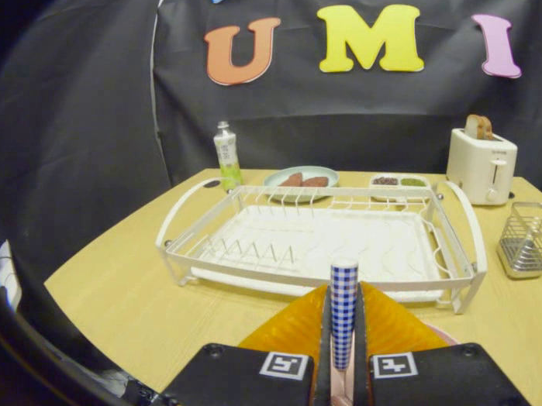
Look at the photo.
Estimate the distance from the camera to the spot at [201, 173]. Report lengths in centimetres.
93.3 centimeters
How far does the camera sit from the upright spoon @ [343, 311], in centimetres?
10.9 centimeters
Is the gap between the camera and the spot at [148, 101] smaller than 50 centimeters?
no
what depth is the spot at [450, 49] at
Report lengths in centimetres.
49.0 centimeters
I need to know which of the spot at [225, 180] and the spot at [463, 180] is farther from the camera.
the spot at [225, 180]
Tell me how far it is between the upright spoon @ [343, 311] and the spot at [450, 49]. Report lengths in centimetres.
89.4 centimeters
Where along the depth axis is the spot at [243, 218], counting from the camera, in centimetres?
52.4 centimeters
